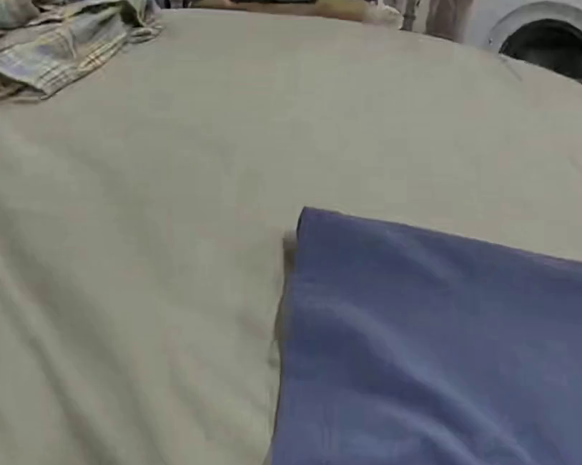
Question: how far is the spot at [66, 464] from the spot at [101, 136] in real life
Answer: 9.9 inches

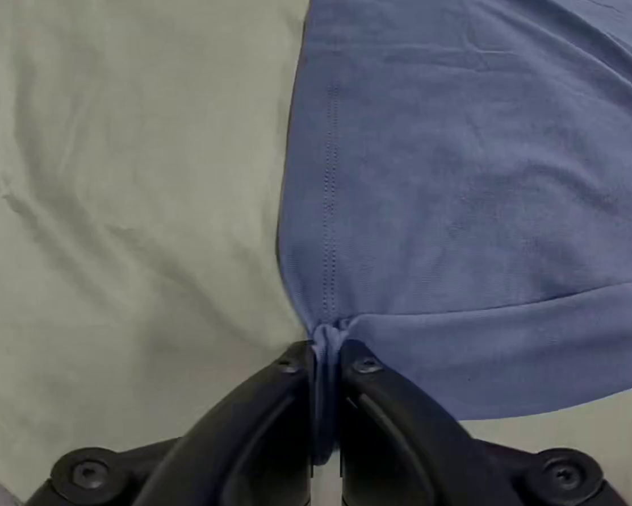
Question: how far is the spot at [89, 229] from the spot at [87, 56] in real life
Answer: 5.2 inches

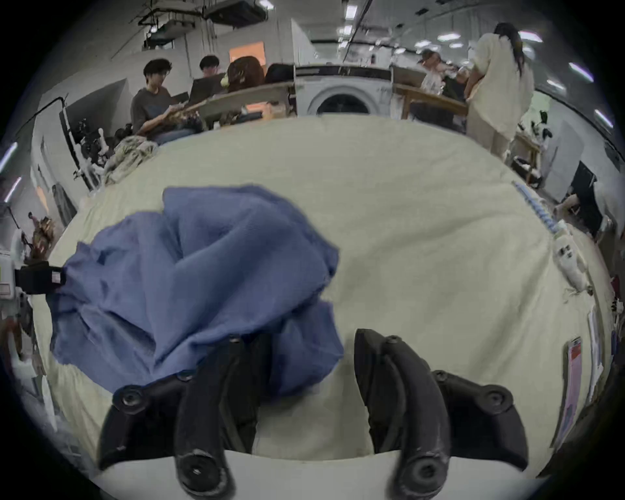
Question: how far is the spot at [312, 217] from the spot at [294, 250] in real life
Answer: 3.4 inches

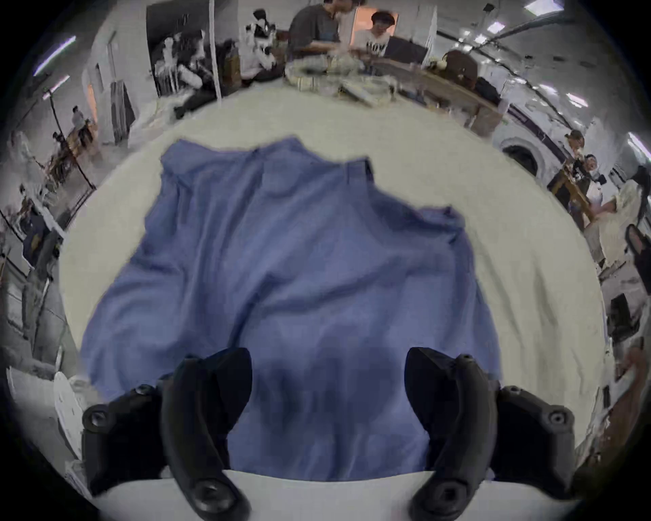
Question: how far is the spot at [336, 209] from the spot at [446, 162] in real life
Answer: 10.2 inches

